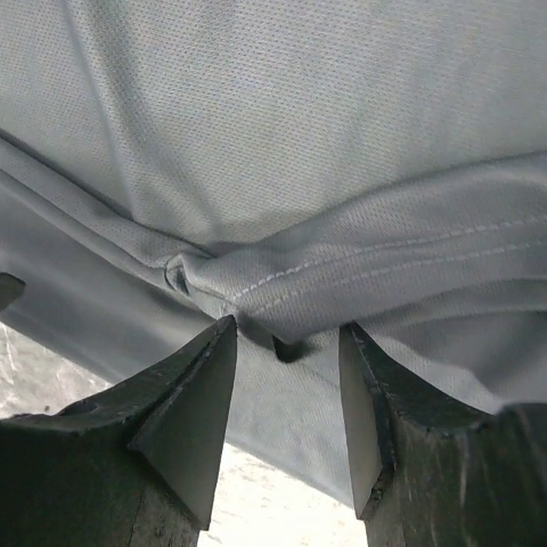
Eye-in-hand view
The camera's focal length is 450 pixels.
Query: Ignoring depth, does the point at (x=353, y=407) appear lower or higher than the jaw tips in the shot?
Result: lower
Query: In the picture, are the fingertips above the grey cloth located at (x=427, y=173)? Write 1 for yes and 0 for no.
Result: 0
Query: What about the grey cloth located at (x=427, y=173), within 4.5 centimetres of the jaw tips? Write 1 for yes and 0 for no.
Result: 0
